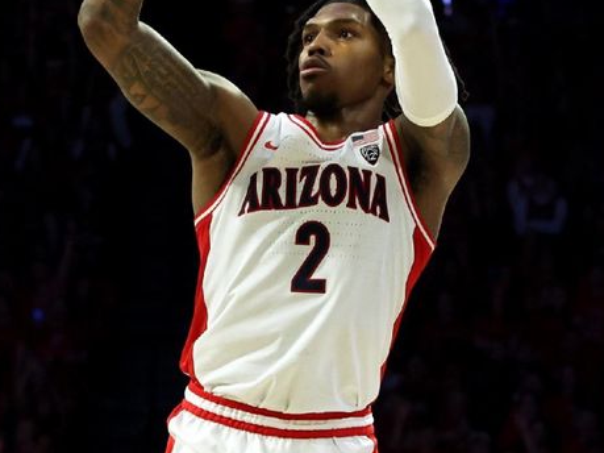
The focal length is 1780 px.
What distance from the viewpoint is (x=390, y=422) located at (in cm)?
1294

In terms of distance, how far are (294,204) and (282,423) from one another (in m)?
0.55

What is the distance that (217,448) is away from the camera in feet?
14.4

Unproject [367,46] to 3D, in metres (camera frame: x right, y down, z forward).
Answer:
(0.17, -0.48, 4.75)

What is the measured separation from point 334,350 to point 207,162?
23.5 inches

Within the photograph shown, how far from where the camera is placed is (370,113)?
479 centimetres

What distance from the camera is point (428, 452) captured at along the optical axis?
1255 cm

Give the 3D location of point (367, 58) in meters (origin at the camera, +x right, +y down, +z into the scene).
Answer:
(0.18, -0.45, 4.75)

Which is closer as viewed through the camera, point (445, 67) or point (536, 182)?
point (445, 67)

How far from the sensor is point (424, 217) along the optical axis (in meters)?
4.66

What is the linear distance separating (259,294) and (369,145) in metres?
0.51

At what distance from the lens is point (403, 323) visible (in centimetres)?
1399

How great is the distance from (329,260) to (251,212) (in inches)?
9.2

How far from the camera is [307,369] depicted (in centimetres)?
440

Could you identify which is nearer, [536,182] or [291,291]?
[291,291]

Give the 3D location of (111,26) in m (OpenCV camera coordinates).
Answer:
(-0.47, -0.49, 4.41)

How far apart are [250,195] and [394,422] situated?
8.53 metres

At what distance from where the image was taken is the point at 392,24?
14.4 ft

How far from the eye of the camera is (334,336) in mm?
4403

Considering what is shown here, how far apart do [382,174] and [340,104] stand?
25 centimetres

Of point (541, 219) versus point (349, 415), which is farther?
point (541, 219)
